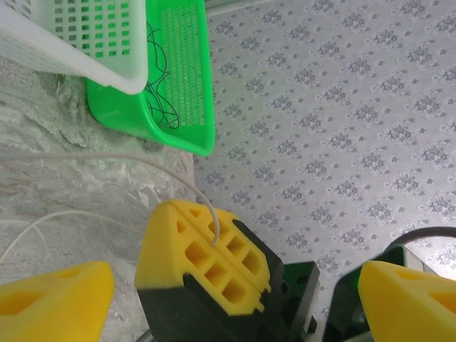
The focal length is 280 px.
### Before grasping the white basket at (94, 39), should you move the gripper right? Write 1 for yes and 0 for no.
0

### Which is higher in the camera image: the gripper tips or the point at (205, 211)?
the point at (205, 211)

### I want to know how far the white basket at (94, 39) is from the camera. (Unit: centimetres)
28.7 cm

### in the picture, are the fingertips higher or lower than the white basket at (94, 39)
lower

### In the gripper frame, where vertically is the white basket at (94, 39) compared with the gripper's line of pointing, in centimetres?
7.1 cm up

